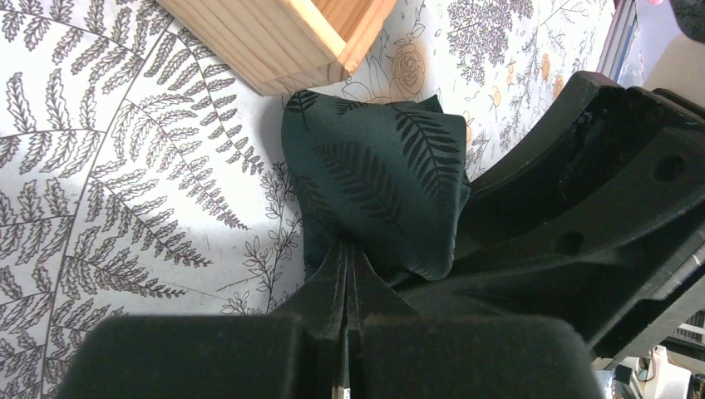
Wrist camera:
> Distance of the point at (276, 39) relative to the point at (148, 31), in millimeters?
42 millimeters
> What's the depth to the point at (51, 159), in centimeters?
9.4 centimeters
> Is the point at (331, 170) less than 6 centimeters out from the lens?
No
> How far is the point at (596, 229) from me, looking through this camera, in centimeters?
10.7 centimeters
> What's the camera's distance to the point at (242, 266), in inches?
5.3 inches
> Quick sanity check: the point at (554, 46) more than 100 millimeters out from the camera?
Yes
